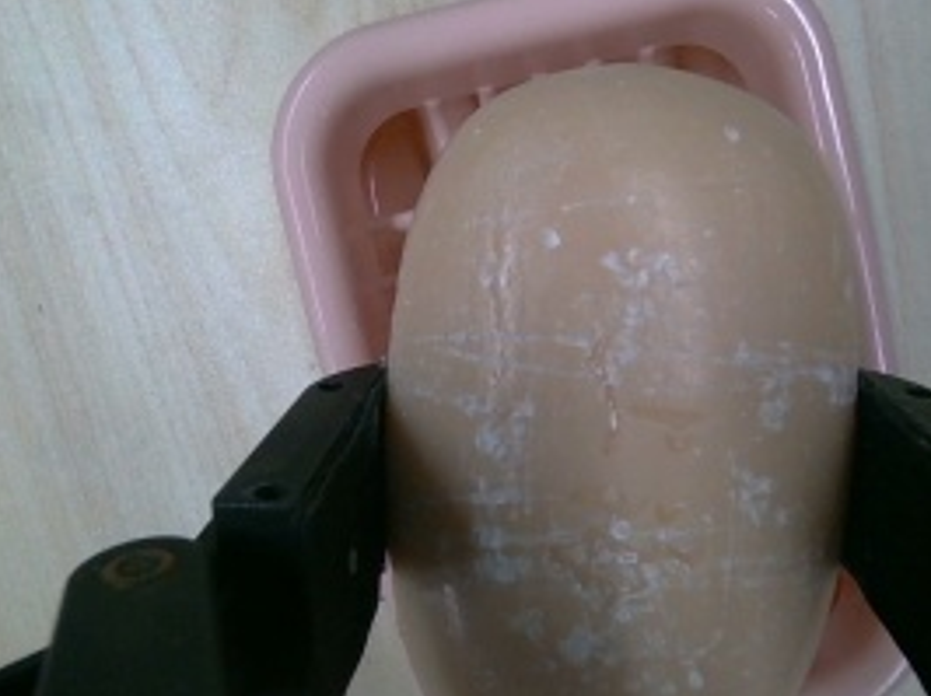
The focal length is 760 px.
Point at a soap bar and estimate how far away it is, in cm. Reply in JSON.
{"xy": [631, 414], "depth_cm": 7.4}
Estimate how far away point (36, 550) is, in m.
0.152
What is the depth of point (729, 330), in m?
0.074
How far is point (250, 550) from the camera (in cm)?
6.6
